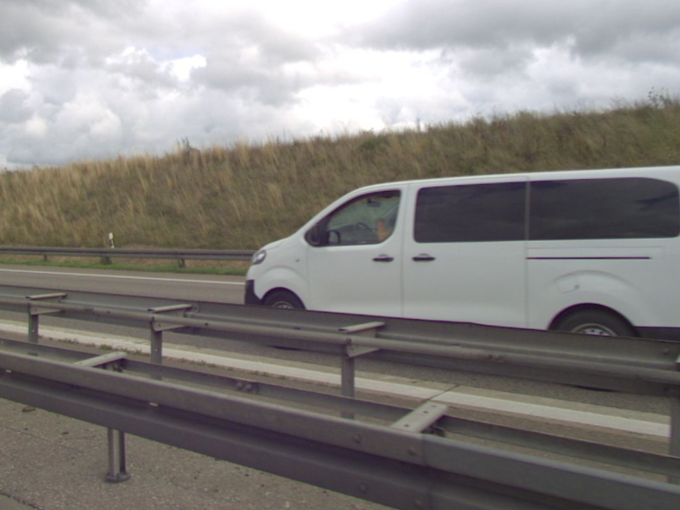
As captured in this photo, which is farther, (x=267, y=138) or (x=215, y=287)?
(x=267, y=138)

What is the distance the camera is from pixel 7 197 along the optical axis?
46.1 meters

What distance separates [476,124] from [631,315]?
26.1 m

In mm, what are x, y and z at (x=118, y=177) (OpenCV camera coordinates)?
(-13856, -4716, 41750)

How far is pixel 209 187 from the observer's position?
35.0 metres

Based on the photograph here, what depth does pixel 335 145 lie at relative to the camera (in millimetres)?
34610

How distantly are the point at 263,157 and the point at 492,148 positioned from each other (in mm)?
12228

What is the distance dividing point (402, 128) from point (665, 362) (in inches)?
1170

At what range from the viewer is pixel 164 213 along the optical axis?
1341 inches

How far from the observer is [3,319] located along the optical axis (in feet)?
35.1

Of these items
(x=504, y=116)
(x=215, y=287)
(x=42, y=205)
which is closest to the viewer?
(x=215, y=287)

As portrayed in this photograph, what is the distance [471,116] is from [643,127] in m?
6.97

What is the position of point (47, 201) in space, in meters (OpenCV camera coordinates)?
(-18.47, -3.24, 41.75)

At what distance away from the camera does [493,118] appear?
3082 centimetres

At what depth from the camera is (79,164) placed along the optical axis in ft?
150

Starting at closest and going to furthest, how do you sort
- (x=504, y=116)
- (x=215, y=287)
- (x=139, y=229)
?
(x=215, y=287)
(x=504, y=116)
(x=139, y=229)

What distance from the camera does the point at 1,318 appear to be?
10.7m

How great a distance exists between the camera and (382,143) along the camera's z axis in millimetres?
32639

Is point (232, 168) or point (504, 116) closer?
point (504, 116)

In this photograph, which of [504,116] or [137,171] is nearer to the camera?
[504,116]

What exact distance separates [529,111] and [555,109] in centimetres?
193

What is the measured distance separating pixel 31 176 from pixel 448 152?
33336 mm

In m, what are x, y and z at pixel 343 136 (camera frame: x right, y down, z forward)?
(0.06, -5.61, 34.09)
